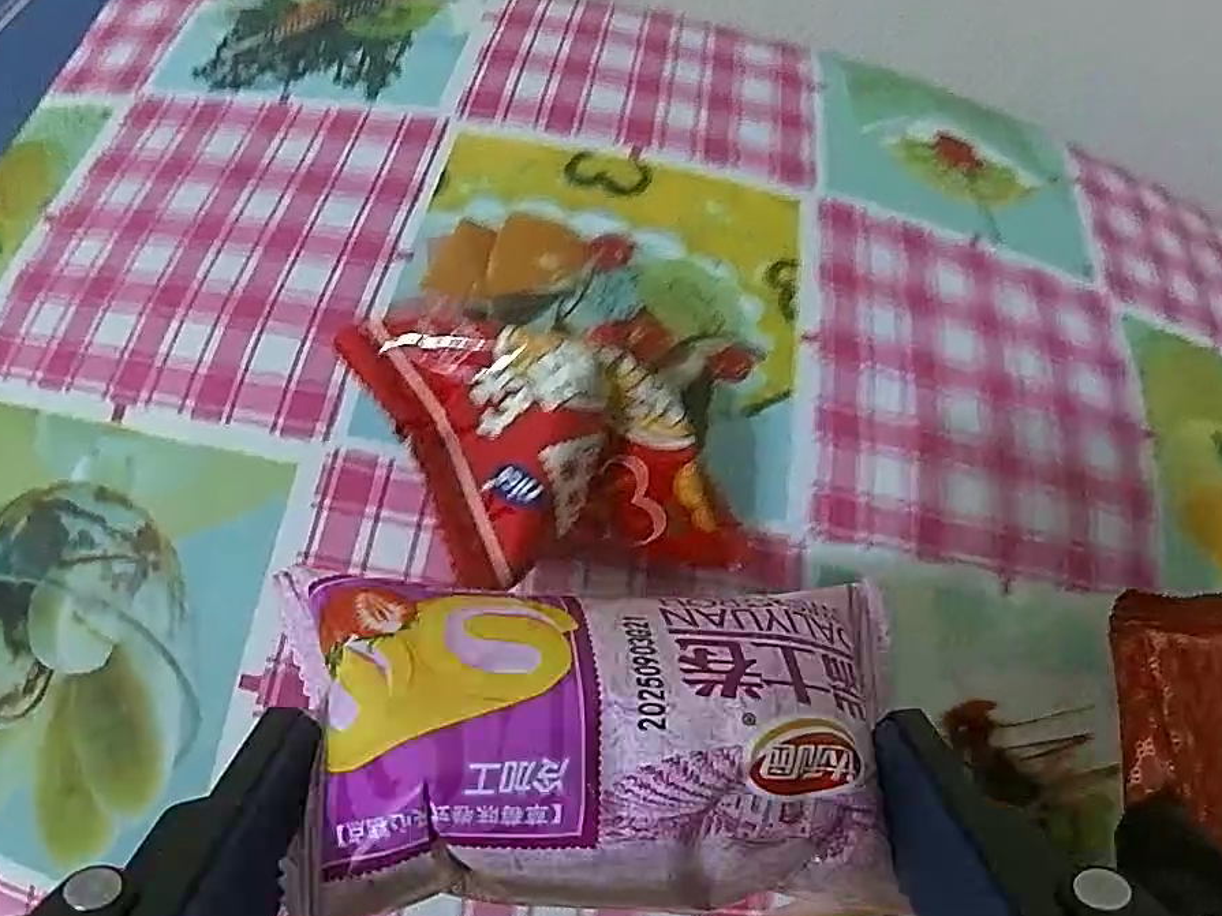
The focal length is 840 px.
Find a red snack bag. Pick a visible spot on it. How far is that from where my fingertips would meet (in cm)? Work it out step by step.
Where the fingertips would meet: at (587, 718), depth ≈ 13.1 cm
Red snack bag: at (497, 414), depth ≈ 16.5 cm
Ahead = object depth - fingertip depth = 16.5 - 13.1 = 3.4 cm
Right of the fingertips ≈ -1.8 cm
Down from the fingertips ≈ -5.1 cm
Straight-line distance = √(ahead² + right² + down²) = √(3.4² + (-1.8)² + (-5.1)²) = 6.4 cm
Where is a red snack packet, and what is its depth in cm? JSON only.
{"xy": [1188, 703], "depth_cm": 14.7}
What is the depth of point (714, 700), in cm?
10.1
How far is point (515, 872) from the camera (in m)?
0.093
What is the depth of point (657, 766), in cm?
9.5
